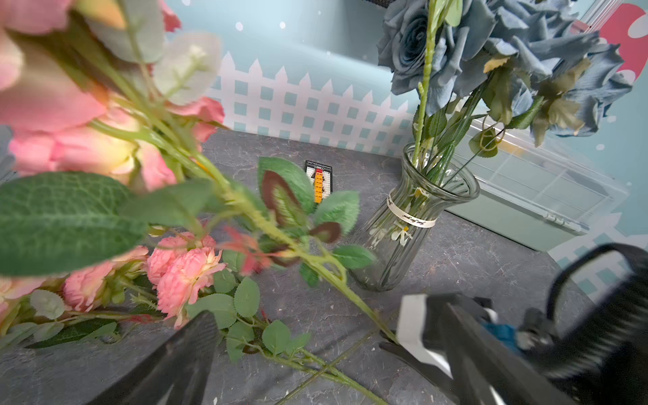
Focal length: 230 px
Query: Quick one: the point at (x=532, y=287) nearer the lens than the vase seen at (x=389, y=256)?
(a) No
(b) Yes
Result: (a)
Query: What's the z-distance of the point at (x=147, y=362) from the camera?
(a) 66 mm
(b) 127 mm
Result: (a)
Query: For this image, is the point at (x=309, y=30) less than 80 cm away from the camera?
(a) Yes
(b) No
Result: (a)
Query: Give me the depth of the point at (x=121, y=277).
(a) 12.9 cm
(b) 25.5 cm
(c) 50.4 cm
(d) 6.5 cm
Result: (b)
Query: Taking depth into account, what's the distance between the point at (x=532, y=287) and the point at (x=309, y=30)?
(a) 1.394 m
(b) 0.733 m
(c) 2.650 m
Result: (b)
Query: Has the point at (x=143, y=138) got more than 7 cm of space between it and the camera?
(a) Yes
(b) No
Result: (a)
